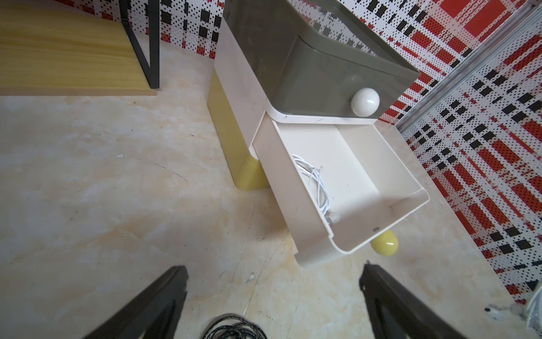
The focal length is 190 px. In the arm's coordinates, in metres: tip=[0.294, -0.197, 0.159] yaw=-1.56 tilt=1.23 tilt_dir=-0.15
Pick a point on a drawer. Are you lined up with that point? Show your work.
Drawer: pixel (375, 192)
Spot straight below the gripper: (214, 313)
Offset right in the picture ~ 0.209 m
Offset up in the picture ~ 0.149 m
Picture right, in the arm's axes = (cos(yaw), sin(yaw)) = (cos(-1.56), sin(-1.56)) = (0.011, -1.000)
Picture up, in the arm's axes = (-sin(yaw), cos(yaw)) = (1.000, 0.011)
Move = offset right * picture right + offset up * picture up = 0.209 * (0.011, -1.000) + 0.149 * (1.000, 0.011) = (0.151, -0.207) m
New position = tip + move = (0.294, -0.197) + (0.151, -0.207) = (0.445, -0.404) m
Distance to move = sqrt(0.151**2 + (-0.207)**2) = 0.256 m
Lined up (within 0.02 m)? 0.256 >= 0.02, so no
